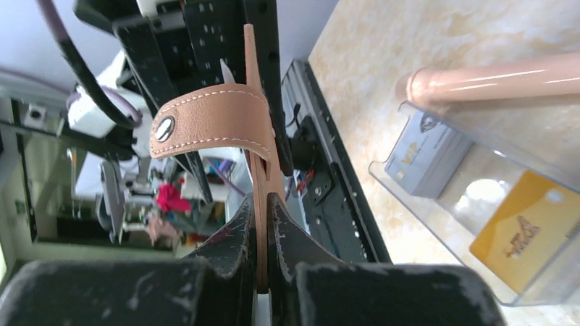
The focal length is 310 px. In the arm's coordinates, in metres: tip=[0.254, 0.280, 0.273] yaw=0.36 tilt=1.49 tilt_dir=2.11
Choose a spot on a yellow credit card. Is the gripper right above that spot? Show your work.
Yellow credit card: at (531, 224)
Spot straight below the gripper: (525, 244)
Error right in the picture ≈ 0.010 m
Error up in the picture ≈ 0.011 m
Picture right, in the arm's axes = (cos(yaw), sin(yaw)) = (cos(0.36), sin(0.36)) = (0.936, 0.352)
Picture up, in the arm's axes = (-sin(yaw), cos(yaw)) = (-0.352, 0.936)
Move = error right × picture right + error up × picture up = 0.010 × (0.936, 0.352) + 0.011 × (-0.352, 0.936) = (0.005, 0.014) m
New position = tip + move = (0.254, 0.280) + (0.005, 0.014) = (0.259, 0.294) m
Distance to move = √(0.005² + 0.014²) = 0.015 m
Lined up (within 0.02 m)? 0.015 < 0.02, so yes
